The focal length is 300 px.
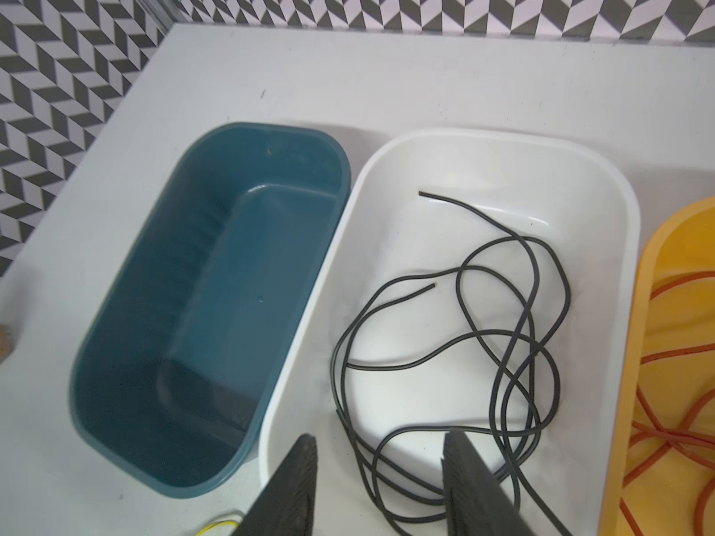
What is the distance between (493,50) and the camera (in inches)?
12.27

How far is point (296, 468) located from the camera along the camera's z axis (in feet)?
0.245

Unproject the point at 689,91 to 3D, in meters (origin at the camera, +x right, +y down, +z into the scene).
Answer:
(0.272, -0.137, 0.238)

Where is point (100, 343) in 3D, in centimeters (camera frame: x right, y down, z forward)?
(-20.0, 5.6, 23.9)

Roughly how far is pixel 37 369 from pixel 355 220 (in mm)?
380

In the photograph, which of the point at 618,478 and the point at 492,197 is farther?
the point at 492,197

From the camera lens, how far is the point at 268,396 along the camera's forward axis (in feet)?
0.573

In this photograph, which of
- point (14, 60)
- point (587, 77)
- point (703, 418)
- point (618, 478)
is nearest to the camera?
point (618, 478)

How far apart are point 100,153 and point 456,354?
533mm

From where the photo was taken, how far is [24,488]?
27.9 centimetres

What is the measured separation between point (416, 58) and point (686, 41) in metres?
0.237

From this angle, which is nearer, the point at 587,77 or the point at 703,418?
the point at 703,418

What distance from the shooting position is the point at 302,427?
186 millimetres

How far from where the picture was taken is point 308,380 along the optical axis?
192mm

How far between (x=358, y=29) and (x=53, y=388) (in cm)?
50.6

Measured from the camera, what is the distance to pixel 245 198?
321 mm

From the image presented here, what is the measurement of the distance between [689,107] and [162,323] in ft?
1.574

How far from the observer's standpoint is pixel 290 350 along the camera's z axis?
7.02 inches

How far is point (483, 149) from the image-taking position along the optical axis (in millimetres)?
213

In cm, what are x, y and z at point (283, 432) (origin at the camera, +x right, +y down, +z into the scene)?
(-4.2, 9.0, 17.2)

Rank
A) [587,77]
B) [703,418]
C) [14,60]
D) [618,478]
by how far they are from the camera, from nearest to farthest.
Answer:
[618,478], [703,418], [587,77], [14,60]

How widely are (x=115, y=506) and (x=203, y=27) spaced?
1.944 feet
